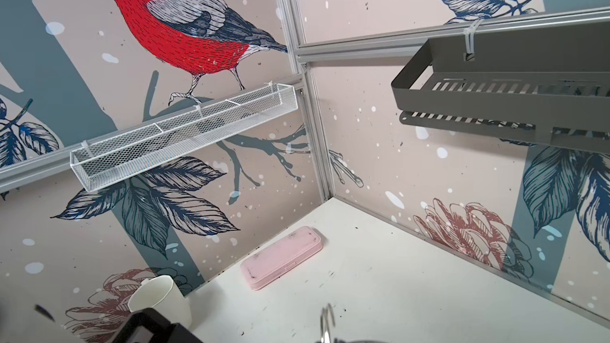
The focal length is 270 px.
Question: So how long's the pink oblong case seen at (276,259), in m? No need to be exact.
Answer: Approx. 0.20 meters.

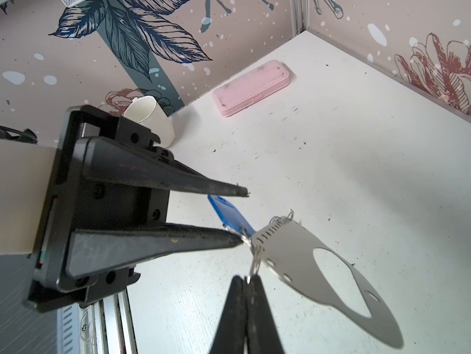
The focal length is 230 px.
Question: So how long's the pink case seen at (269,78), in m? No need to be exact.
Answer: Approx. 0.20 meters.

